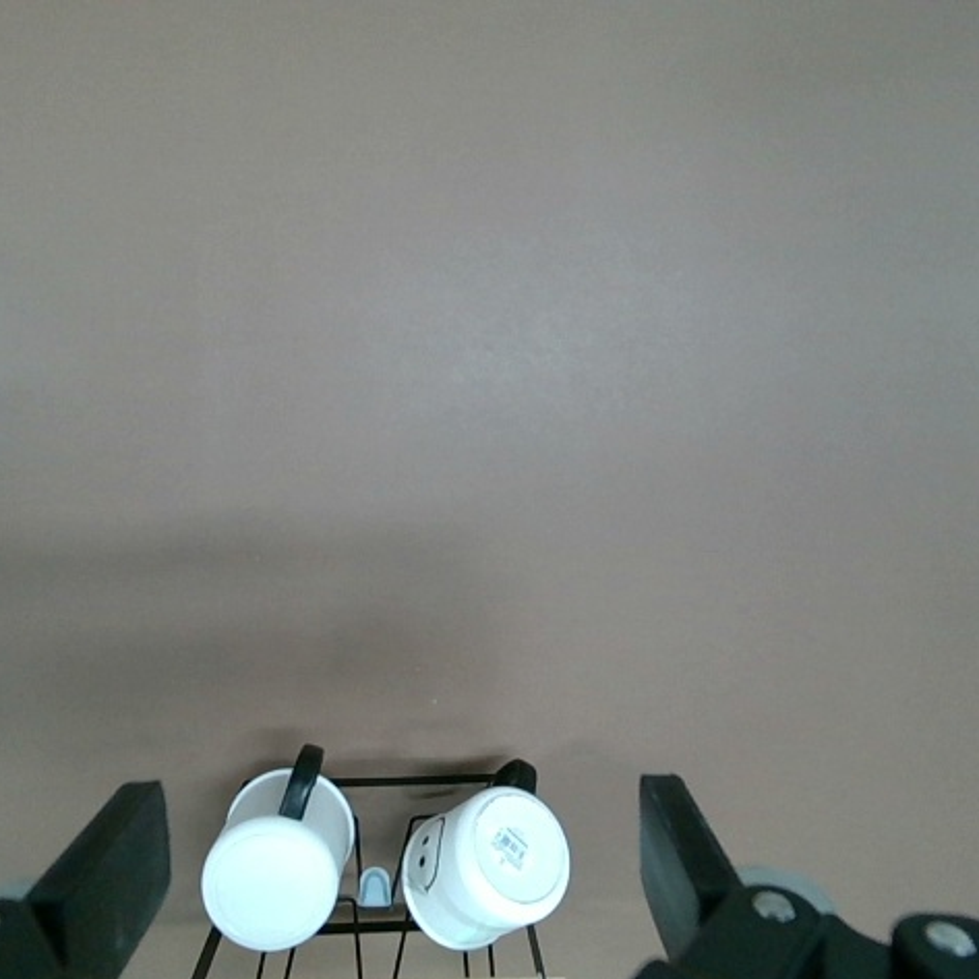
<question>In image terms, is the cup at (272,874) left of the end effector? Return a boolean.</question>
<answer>True</answer>
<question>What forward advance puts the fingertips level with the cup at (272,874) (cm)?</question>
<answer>32.0 centimeters.</answer>
